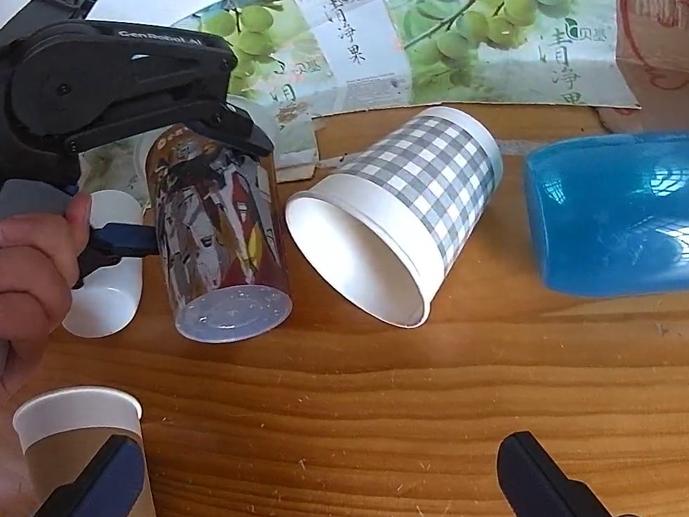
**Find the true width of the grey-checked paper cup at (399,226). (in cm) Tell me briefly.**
The grey-checked paper cup at (399,226): about 5.8 cm.

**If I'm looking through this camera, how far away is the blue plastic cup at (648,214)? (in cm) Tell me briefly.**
Estimated at 11.9 cm.

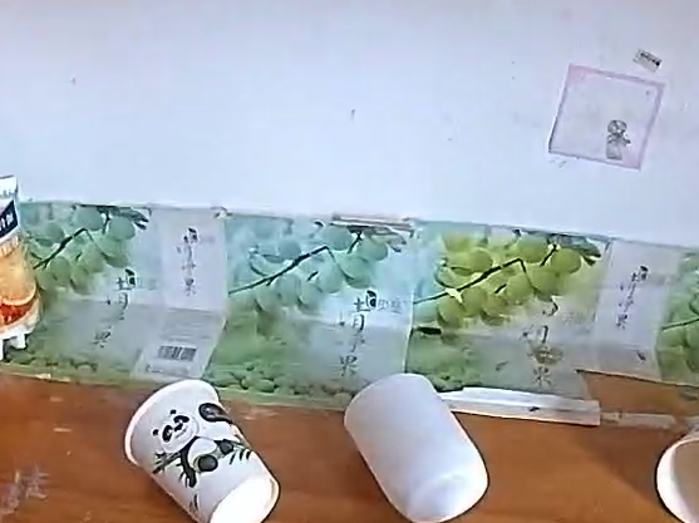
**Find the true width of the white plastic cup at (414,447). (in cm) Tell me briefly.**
The white plastic cup at (414,447): about 6.5 cm.

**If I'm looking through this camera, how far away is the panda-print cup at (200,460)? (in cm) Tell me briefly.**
Estimated at 43.9 cm.

